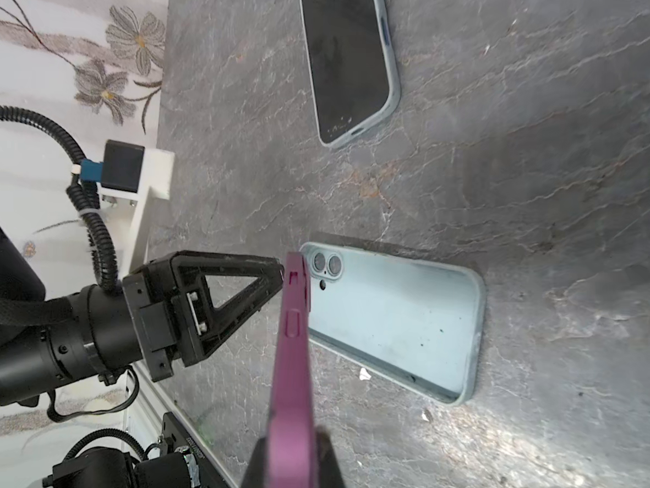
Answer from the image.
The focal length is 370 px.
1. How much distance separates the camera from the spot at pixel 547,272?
Its depth is about 19.3 cm.
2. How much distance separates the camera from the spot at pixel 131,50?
Its depth is about 63.0 cm.
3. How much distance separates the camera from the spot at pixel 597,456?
Its depth is about 17.5 cm.
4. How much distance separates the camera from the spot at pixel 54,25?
Its depth is about 55.0 cm.
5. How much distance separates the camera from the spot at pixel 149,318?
Its depth is about 21.9 cm.
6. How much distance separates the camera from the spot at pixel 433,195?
Its depth is about 24.0 cm.
